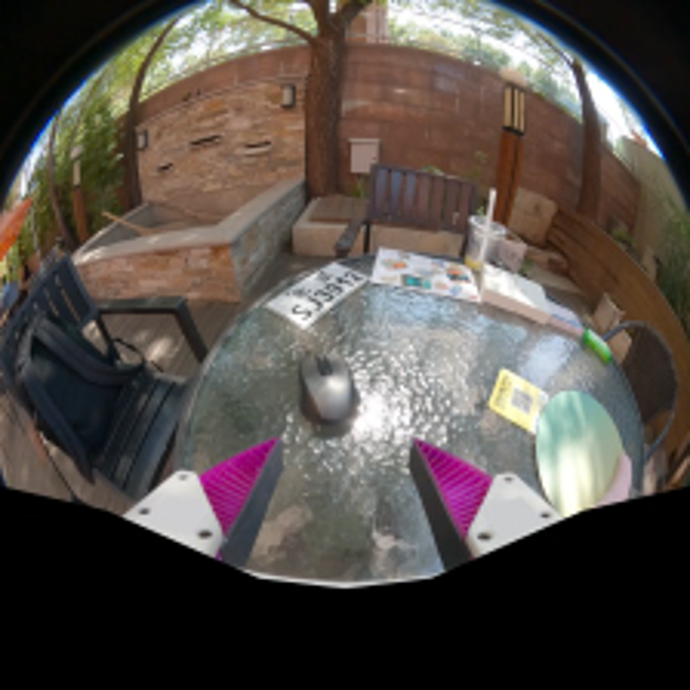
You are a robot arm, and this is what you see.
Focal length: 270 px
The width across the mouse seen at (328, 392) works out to 2 inches.
